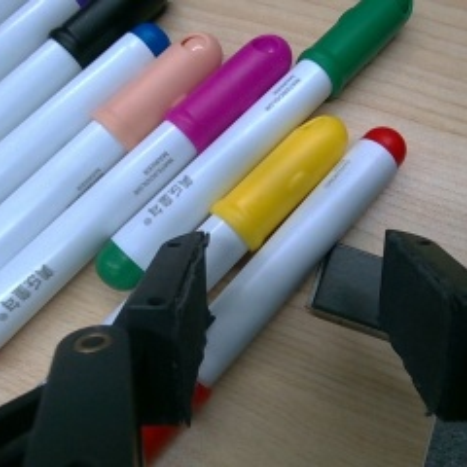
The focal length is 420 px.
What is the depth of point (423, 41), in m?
0.152
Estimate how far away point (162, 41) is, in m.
0.142
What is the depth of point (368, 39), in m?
0.138
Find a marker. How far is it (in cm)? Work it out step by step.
Location: (331, 63)
Endpoints: (241, 119), (269, 148)
Span in the image = sqrt((269 - 241)**2 + (148 - 119)**2) = 40 px
Physical span ~ 1.2 cm
Depth = focal length * physical span / span in the image = 420 * 1.2 / 40 = 12.6 cm
